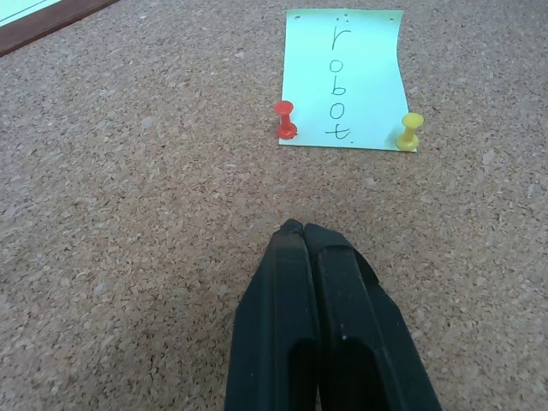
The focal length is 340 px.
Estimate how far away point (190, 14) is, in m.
0.170
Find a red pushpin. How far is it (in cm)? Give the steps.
Position in the image: (283, 120)
Endpoints: (283, 100), (288, 139)
Span in pixels = √((288 − 283)² + (139 − 100)²) = 39 px
Actual span ≈ 1.5 cm
Distance = focal length × actual span ÷ span in pixels = 340 × 1.5 ÷ 39 = 13.1 cm
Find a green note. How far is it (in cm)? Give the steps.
Position in the image: (344, 81)
Endpoints: (283, 74), (401, 81)
Span in pixels = √((401 − 283)² + (81 − 74)²) = 118 px
Actual span ≈ 5.1 cm
Distance = focal length × actual span ÷ span in pixels = 340 × 5.1 ÷ 118 = 14.7 cm
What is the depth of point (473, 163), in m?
0.123
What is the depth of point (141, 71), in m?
0.147
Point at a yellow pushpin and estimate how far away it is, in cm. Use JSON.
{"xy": [410, 131], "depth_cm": 11.8}
